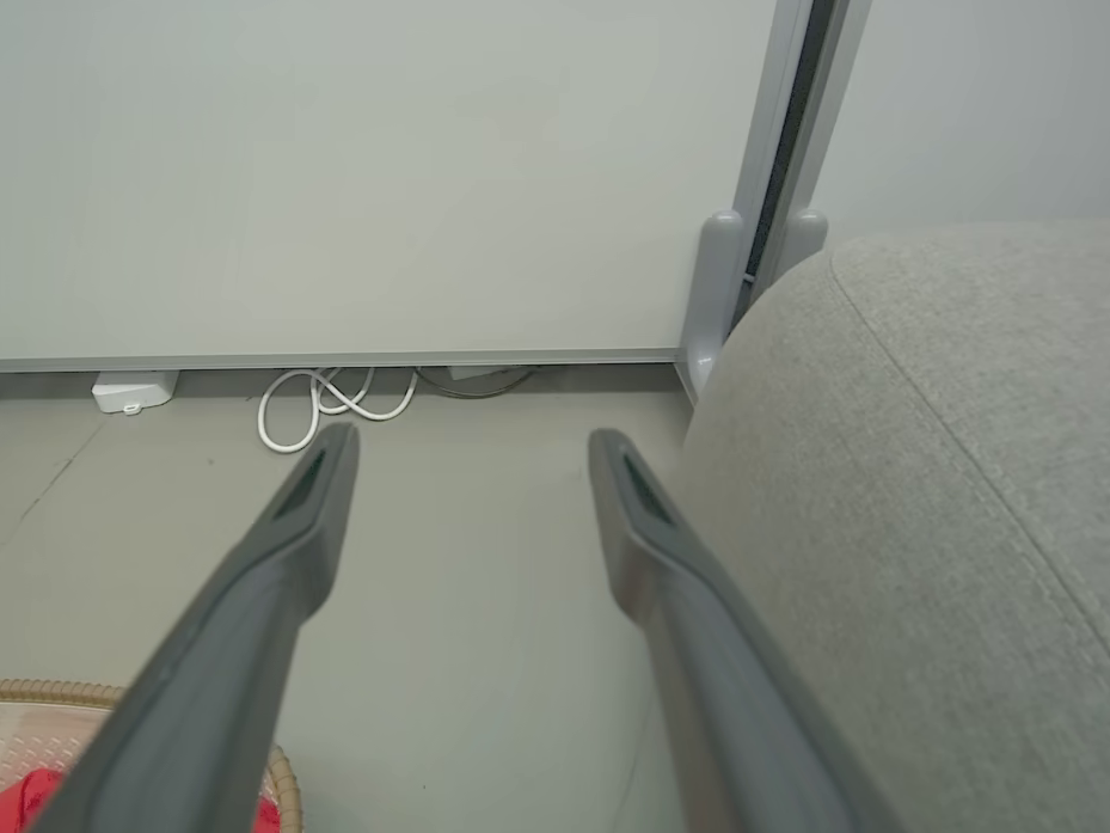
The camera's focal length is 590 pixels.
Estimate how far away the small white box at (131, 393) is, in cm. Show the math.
Actual size: about 9.8 cm
Edges: (92, 394), (172, 392)
Apparent size = sqrt((172 - 92)^2 + (394 - 392)^2) = 80 px
Distance = focal length * actual size / apparent size = 590 * 9.8 / 80 = 72.3 cm
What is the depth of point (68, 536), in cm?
61.3
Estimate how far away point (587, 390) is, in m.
0.761
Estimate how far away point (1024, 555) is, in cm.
15.9
